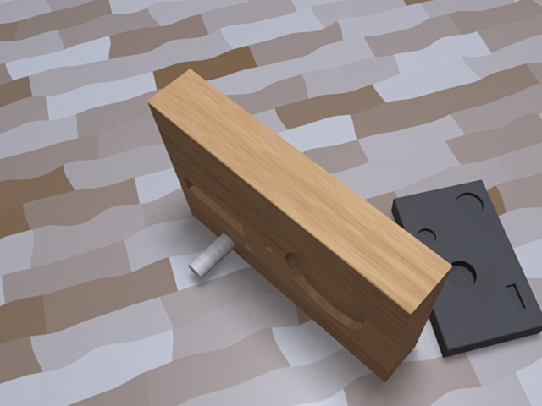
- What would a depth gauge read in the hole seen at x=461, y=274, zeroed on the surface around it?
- 0.008 m
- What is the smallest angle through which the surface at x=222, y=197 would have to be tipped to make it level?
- 90 degrees
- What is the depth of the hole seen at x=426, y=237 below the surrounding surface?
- 0.003 m
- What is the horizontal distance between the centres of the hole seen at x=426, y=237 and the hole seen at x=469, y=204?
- 0.037 m
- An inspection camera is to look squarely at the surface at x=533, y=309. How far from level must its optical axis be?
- 90 degrees
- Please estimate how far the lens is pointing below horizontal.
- 60 degrees
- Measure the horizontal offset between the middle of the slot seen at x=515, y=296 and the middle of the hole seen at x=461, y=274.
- 0.033 m
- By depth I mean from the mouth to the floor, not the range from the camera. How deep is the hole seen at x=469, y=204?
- 0.003 m
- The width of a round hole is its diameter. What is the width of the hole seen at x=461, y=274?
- 0.018 m
